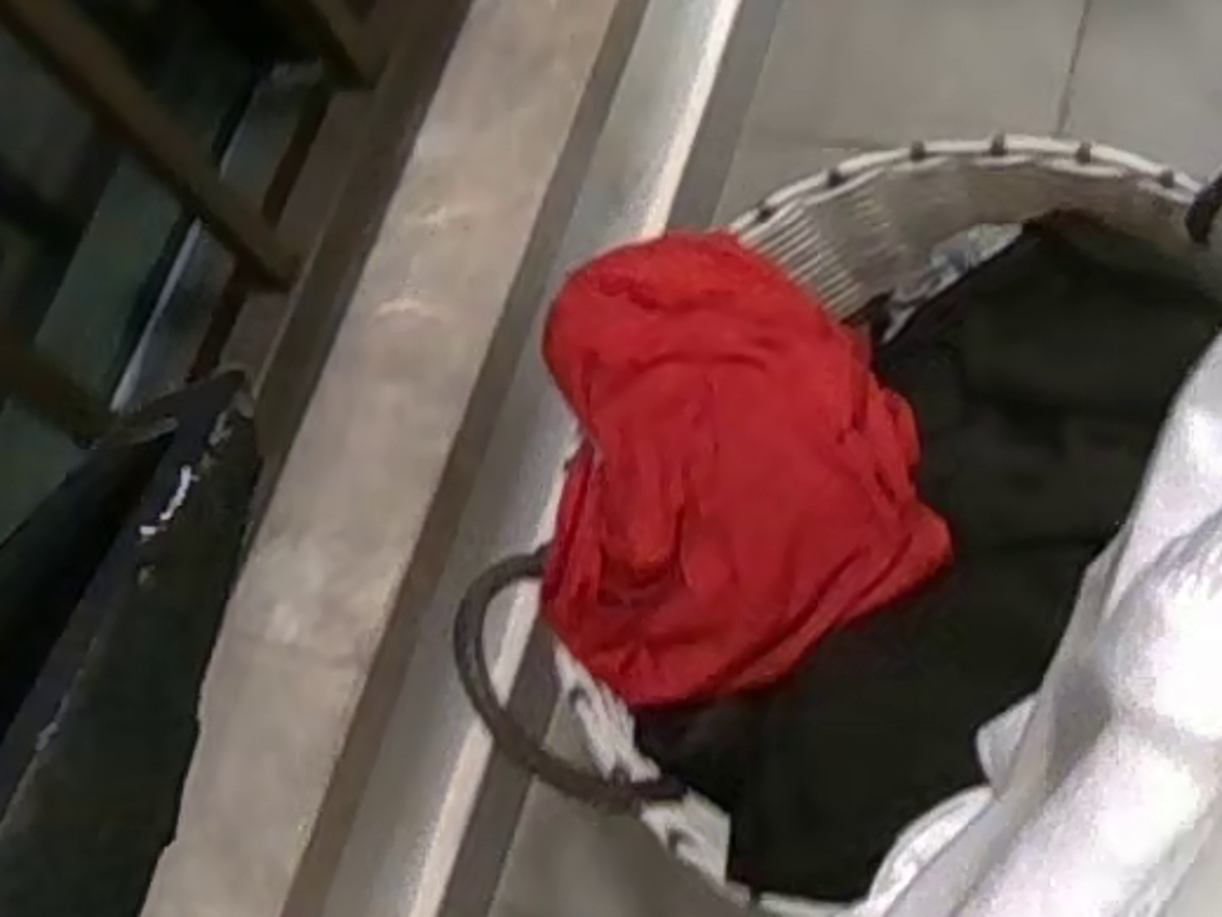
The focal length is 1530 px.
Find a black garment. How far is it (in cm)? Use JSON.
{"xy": [1037, 358], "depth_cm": 69.4}
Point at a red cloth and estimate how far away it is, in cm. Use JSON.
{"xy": [746, 530], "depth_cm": 66.6}
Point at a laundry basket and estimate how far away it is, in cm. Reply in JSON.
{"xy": [891, 224], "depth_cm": 77.9}
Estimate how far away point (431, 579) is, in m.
0.823
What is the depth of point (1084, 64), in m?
1.125
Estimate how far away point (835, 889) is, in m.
0.629
